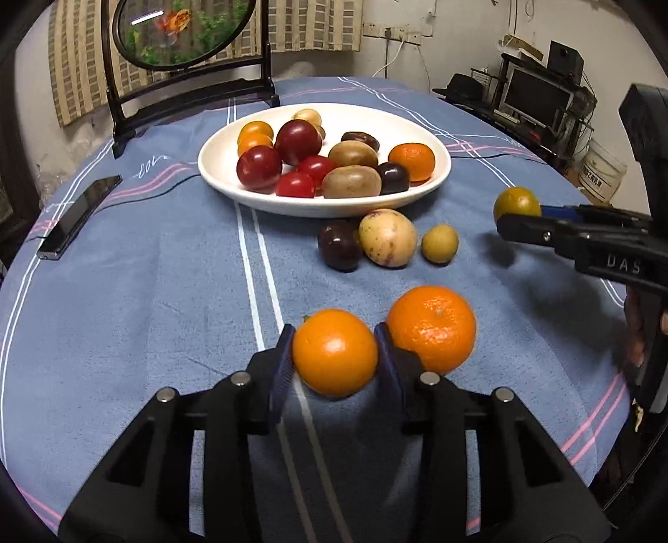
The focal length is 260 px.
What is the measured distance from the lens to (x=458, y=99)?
0.97m

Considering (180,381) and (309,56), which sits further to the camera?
(309,56)

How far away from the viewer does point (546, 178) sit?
291mm

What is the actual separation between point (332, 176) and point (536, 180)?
327 millimetres

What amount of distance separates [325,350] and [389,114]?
1.051 ft

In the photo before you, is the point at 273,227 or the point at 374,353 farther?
the point at 273,227

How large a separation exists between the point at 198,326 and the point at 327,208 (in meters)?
0.11

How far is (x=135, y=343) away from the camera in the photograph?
4.63 inches

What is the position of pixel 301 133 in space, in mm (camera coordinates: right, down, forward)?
(-27, -110, 194)

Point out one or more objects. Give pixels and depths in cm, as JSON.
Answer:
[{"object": "tabletop", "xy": [125, 313], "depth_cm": 13.0}, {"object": "small orange", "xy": [335, 353], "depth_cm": 9.8}, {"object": "bigger orange", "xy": [432, 328], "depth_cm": 10.1}]

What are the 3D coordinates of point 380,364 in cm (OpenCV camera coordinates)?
(2.1, 4.4, 10.6)

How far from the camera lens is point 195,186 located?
22.2 centimetres

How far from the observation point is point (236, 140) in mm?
260

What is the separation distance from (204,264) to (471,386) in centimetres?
18.2

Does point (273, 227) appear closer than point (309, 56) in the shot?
Yes

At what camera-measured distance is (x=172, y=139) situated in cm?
32.1

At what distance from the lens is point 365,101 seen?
1.394 ft

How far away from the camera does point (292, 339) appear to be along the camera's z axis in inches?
4.40
